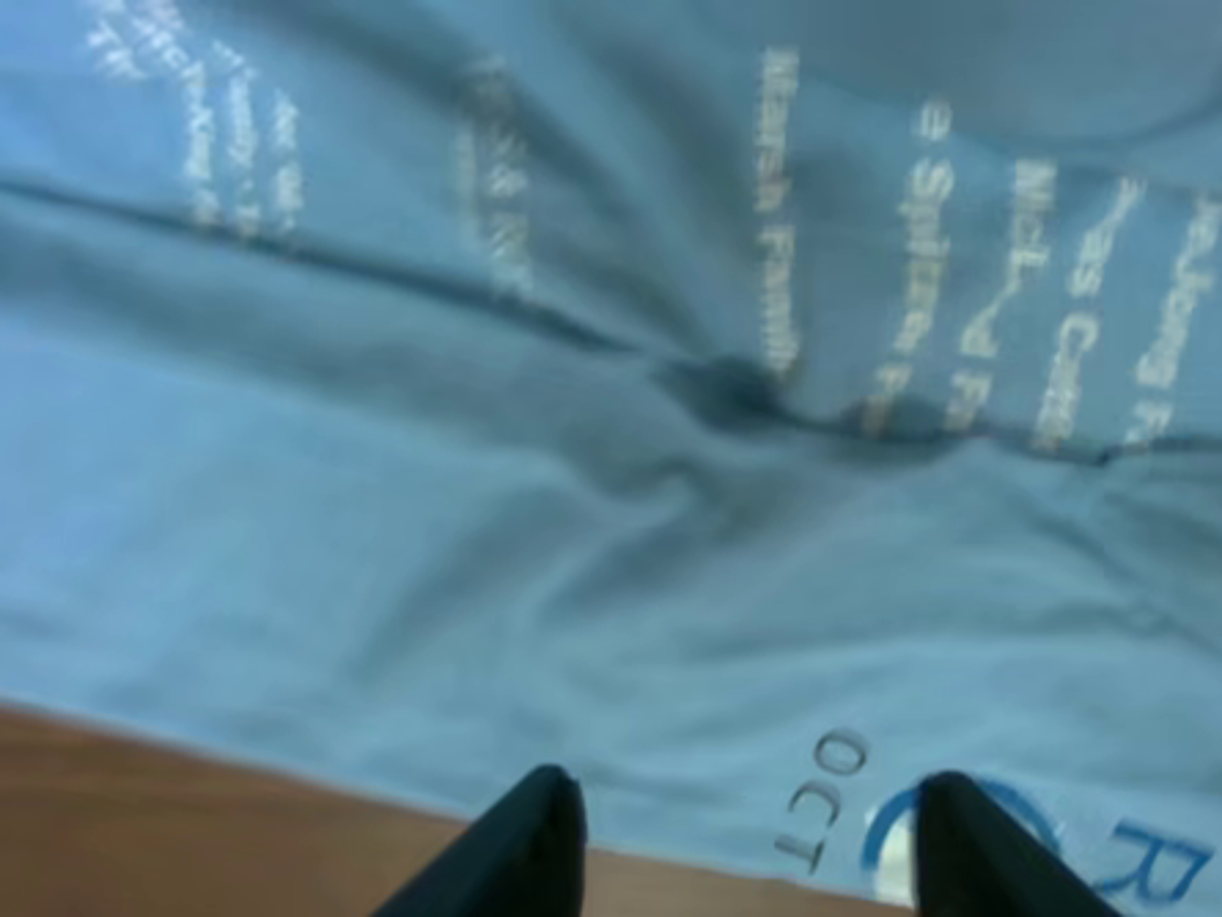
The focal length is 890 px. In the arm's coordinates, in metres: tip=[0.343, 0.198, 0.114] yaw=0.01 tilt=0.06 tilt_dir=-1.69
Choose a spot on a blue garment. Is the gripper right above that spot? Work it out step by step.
Blue garment: pixel (762, 407)
Spot straight below the gripper: (751, 393)
Offset right in the image ~ 0.003 m
Offset up in the image ~ -0.004 m
Image right, in the arm's axes = (cos(yaw), sin(yaw)) = (cos(0.01), sin(0.01)) = (1.000, 0.010)
Image up, in the arm's axes = (-sin(yaw), cos(yaw)) = (-0.010, 1.000)
Move = offset right * image right + offset up * image up = 0.003 * (1.000, 0.010) + (-0.004) * (-0.010, 1.000) = (0.003, -0.004) m
Goal = tip + move = (0.343, 0.198) + (0.003, -0.004) = (0.346, 0.194) m
Length of the move = sqrt(0.003**2 + (-0.004)**2) = 0.005 m
Lined up (within 0.02 m)? 0.005 < 0.02, so yes
